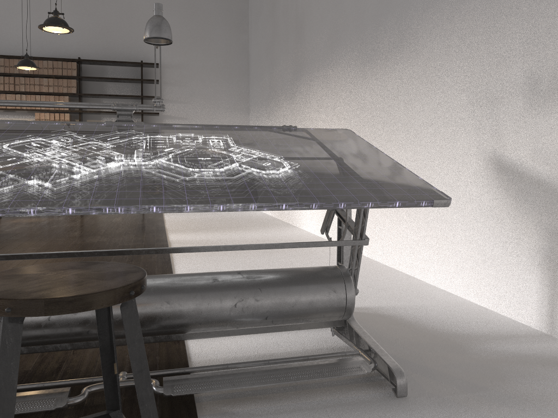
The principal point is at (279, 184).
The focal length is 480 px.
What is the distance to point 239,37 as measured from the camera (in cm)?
861

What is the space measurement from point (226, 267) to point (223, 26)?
20.1 ft

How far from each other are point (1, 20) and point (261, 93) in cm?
428

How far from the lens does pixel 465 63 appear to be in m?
2.65

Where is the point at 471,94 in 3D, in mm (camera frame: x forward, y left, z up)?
(2606, -1037, 480)

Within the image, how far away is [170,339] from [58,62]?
709 cm

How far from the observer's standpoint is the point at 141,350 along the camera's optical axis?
89cm

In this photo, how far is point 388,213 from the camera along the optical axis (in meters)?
3.54

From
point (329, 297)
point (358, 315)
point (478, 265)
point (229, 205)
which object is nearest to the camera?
point (229, 205)

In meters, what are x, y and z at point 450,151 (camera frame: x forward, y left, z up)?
(2.79, -0.99, 0.19)

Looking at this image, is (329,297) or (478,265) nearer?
(329,297)

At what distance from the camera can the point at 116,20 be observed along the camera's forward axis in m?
8.09

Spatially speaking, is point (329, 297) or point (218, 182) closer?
point (218, 182)

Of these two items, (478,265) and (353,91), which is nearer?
(478,265)

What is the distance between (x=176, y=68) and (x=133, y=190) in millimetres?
7375

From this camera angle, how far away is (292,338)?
6.72 feet

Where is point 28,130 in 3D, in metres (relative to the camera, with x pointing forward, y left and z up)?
(1.89, 0.98, 0.21)

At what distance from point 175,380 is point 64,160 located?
79cm

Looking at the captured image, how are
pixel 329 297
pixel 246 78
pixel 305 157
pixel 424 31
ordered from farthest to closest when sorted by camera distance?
pixel 246 78 > pixel 424 31 > pixel 305 157 > pixel 329 297

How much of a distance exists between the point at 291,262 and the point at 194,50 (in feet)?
19.0

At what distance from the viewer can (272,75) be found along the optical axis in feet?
22.8

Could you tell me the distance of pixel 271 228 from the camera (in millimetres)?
5631

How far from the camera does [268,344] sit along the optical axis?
1986mm
